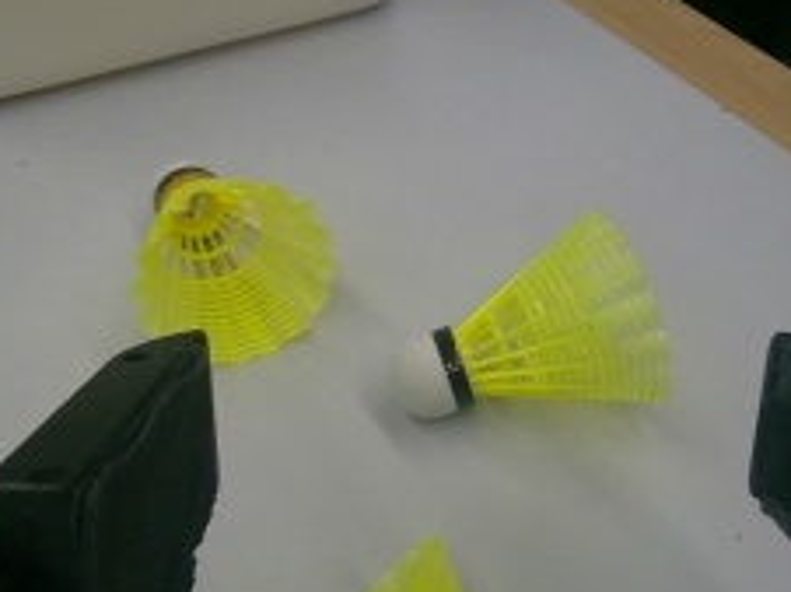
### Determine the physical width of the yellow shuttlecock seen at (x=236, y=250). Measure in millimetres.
60 mm

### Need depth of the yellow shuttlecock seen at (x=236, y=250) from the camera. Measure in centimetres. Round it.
26 cm

